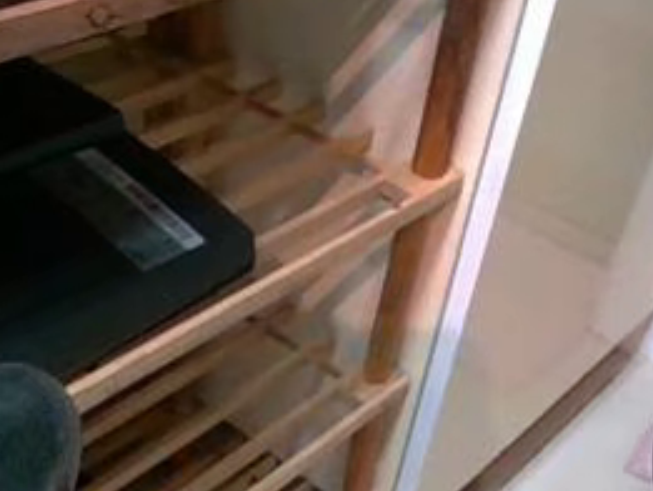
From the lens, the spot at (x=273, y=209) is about 0.68 m away.
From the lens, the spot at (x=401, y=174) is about 0.67 m away.
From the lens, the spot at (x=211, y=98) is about 0.76 m away.
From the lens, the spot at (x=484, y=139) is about 0.66 m away.
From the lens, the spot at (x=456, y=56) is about 0.63 m away.
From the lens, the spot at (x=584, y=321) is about 0.98 m away.
